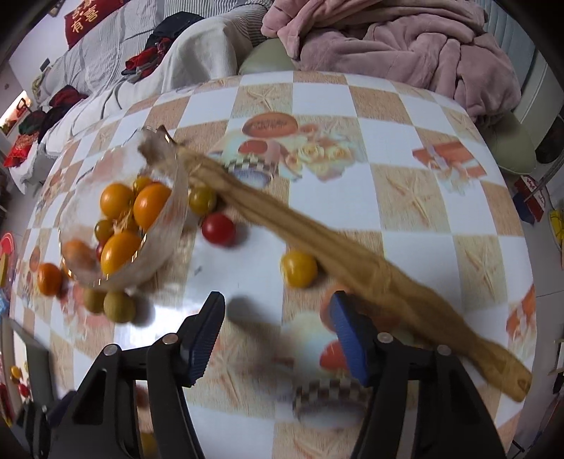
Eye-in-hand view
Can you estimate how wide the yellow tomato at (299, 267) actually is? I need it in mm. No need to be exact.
around 22 mm
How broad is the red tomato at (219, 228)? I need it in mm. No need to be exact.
around 23 mm
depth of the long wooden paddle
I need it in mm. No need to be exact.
around 123 mm
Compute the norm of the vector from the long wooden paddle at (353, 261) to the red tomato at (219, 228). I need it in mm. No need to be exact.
around 85 mm
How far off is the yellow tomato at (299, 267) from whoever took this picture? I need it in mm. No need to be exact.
around 117 mm
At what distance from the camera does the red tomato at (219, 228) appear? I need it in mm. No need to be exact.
around 134 mm
